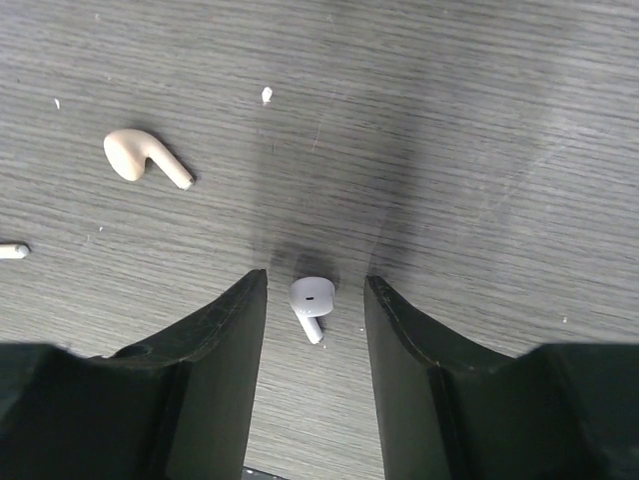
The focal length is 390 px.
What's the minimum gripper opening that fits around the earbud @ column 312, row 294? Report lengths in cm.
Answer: 1.5 cm
